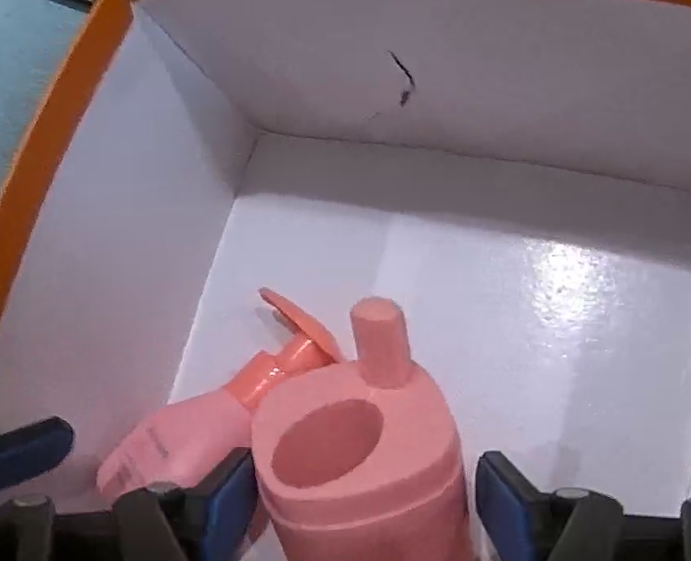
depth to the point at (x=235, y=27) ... 0.20 meters
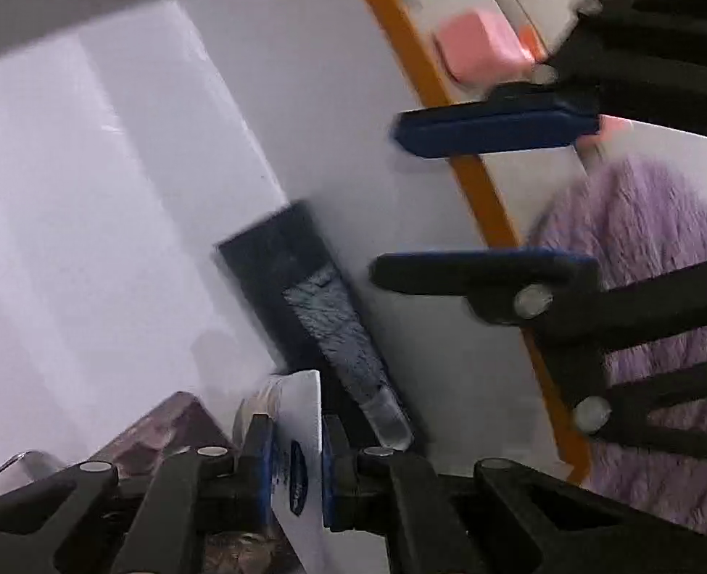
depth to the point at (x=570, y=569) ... 0.06 meters
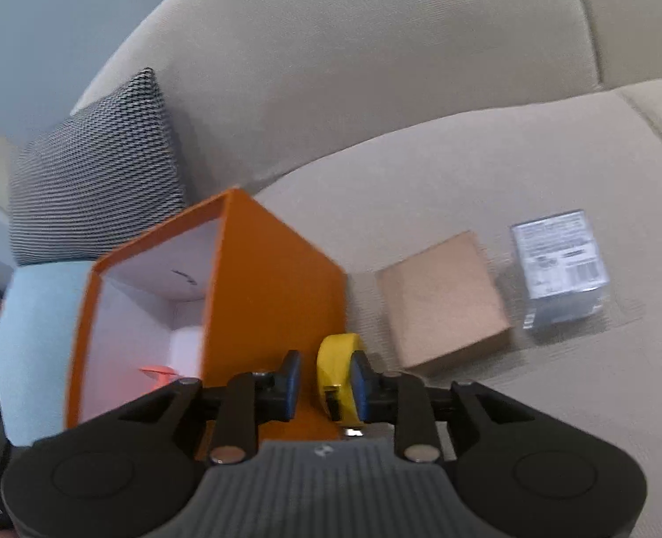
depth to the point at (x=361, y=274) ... 0.29 meters
